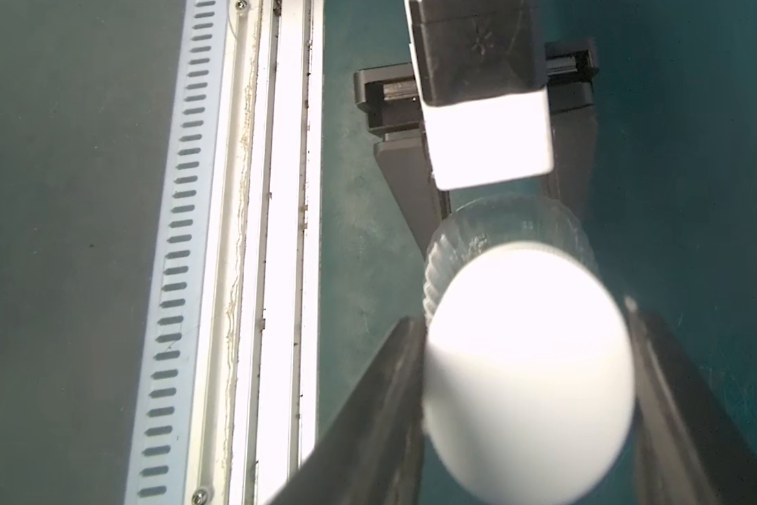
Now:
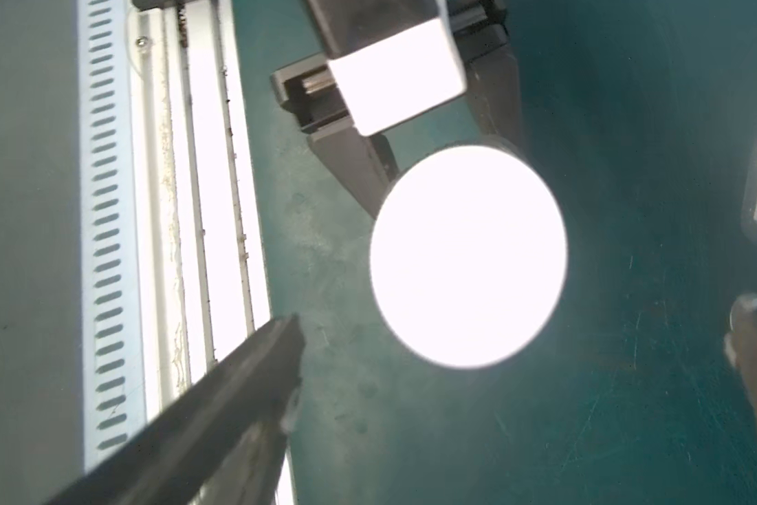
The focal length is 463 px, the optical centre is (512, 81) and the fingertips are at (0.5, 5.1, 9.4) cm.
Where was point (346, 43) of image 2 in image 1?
[446, 94]
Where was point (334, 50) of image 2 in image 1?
[433, 98]
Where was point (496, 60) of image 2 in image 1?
[576, 119]
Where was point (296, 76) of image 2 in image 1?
[378, 81]
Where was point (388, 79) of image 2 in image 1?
[478, 141]
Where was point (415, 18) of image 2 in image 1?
[521, 86]
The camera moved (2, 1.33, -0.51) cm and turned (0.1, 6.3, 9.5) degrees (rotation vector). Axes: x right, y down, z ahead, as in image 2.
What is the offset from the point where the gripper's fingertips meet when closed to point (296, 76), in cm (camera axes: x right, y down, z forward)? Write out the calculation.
In image 1: (378, 81)
Lens distortion: small
With the camera's turn undone = (378, 81) rotated by (-0.1, -6.3, -9.5) degrees = (323, 109)
Disparity in y = 109 - 76 = 33 px
Pixels from centre = 109 - 81 = 28 px
Depth = (focal length * move down - pixels from centre * move ahead) / disparity = (463 * 1.33 - 28 * (-0.51)) / 33 = (615.79 - (-14.28)) / 33 = 630.07 / 33 = 19.1 cm
Right of the camera = (x - centre x) * depth / focal length = (296 - 512) * 19.1 / 463 = -8.9 cm
Down from the camera = (y - centre y) * depth / focal length = (76 - 81) * 19.1 / 463 = -0.2 cm
Offset = (right, down, depth) - fingertips = (-8.9, -0.2, 19.1) - (0.5, 5.1, 9.4) = (-9.4, -5.3, 9.7) cm
Between the fingers? no
